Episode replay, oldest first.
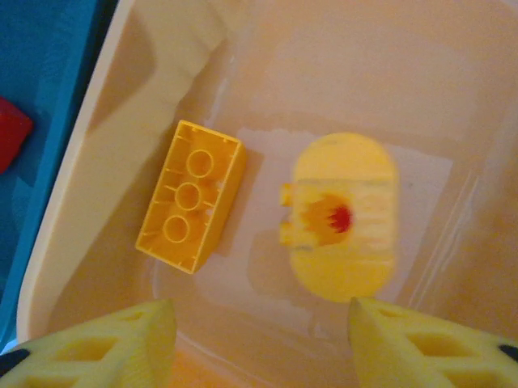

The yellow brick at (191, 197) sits fourteen centimetres from the camera.
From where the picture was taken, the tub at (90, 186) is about twelve centimetres away.
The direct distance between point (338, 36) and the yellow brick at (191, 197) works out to ten centimetres.
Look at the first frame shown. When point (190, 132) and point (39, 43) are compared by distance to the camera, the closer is point (190, 132).
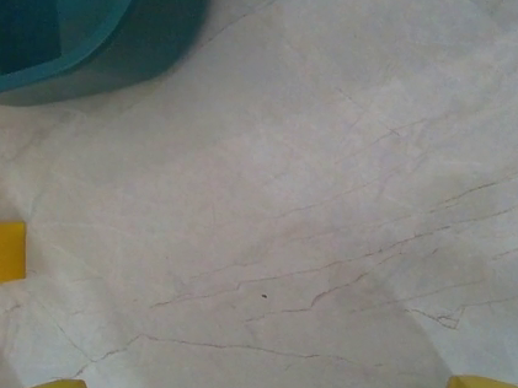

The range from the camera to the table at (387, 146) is twenty centimetres.
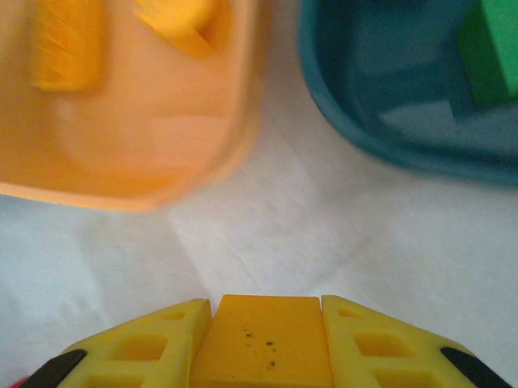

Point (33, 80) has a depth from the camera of nineteen centimetres.
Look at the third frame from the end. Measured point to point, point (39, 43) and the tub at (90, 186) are thirteen centimetres apart.
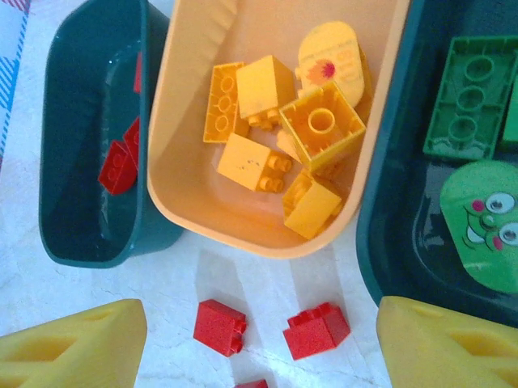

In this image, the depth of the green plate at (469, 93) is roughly seventeen centimetres.
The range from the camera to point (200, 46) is twenty-five centimetres.
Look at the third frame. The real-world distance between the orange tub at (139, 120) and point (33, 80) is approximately seven centimetres.
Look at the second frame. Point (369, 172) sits twenty centimetres from the camera.
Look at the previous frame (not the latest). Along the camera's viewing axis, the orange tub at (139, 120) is nineteen centimetres out.
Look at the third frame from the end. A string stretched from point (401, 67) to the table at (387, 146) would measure three centimetres.
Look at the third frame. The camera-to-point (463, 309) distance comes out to fifteen centimetres.
